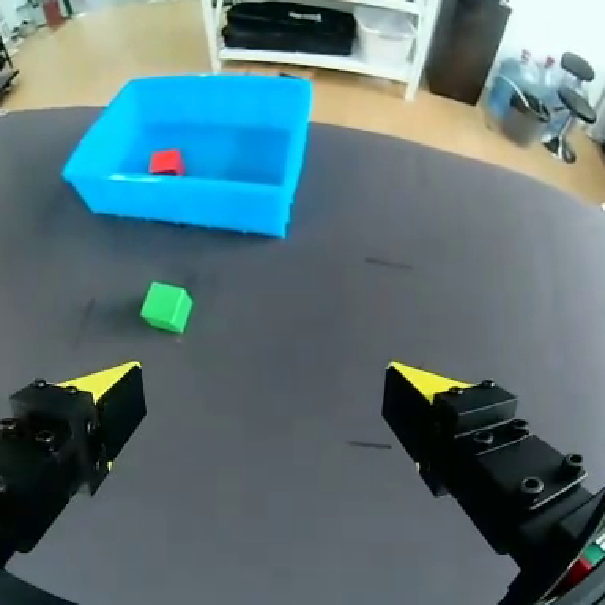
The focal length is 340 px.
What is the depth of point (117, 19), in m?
2.40
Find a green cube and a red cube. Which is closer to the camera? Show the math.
Green cube: at (169, 303), depth ~ 25.4 cm
Red cube: at (164, 163), depth ~ 32.3 cm
Compare the depths: 25.4 < 32.3
Closer: green cube
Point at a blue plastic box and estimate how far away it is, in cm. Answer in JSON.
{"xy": [238, 126], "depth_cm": 38.4}
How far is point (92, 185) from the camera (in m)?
0.28
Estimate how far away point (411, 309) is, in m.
0.28
